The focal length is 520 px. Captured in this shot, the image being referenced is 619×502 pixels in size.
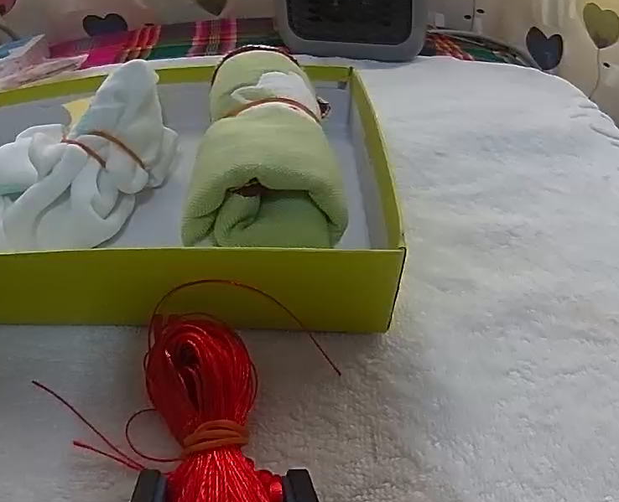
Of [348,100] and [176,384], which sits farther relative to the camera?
[348,100]

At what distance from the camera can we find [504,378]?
15.0 cm

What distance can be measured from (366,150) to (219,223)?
0.080m

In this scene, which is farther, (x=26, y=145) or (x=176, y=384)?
(x=26, y=145)

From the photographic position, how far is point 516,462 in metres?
0.128

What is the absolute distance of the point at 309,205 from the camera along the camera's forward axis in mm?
159

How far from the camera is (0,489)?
0.113 meters

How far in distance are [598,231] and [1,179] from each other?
26.3cm

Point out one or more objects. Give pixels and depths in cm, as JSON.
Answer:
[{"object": "lime-green box", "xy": [87, 289], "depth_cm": 14.4}]

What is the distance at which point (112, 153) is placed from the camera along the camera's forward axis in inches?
7.06

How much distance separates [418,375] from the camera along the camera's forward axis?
0.490ft

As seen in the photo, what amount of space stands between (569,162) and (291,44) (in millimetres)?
228

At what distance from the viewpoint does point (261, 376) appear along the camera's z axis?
0.147 m

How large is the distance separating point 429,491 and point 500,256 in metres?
0.106

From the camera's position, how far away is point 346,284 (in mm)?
145

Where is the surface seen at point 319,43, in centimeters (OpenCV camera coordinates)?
(1.3, -16.2, 38.1)

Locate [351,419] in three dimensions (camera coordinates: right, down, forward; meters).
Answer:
(0.013, 0.046, 0.137)

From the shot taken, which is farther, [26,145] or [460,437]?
[26,145]
